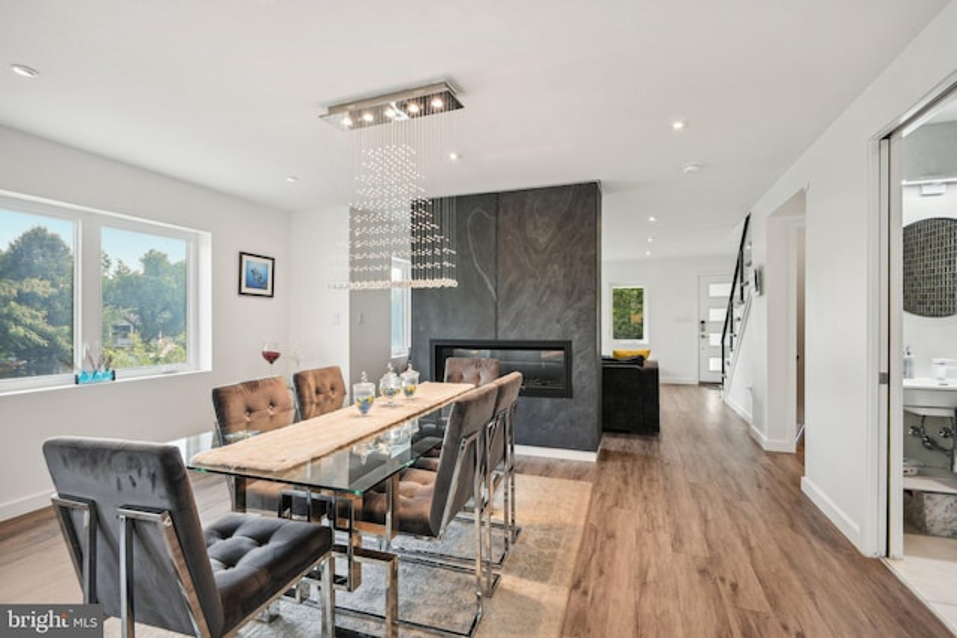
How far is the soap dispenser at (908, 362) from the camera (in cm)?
302.5
